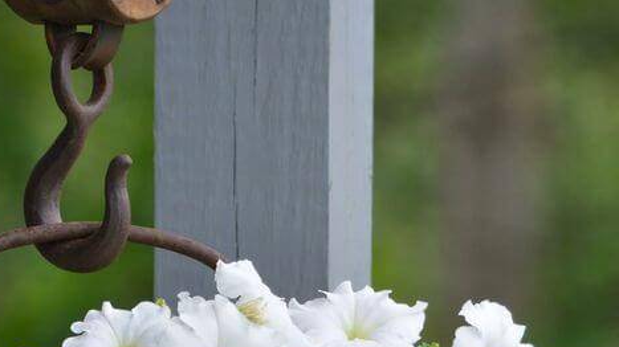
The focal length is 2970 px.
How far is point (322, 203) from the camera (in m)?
1.607
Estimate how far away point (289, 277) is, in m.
1.611
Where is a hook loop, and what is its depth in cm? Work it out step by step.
Position in the image: (72, 150)
Opposite edges: (78, 270), (81, 33)
Span in the image = √((81 - 78)² + (270 - 33)²) = 237 px
Actual span ≈ 11.7 cm
Depth = focal length · actual span / span in the image = 2970 · 11.7 / 237 = 146.6 cm
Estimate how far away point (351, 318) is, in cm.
143.9
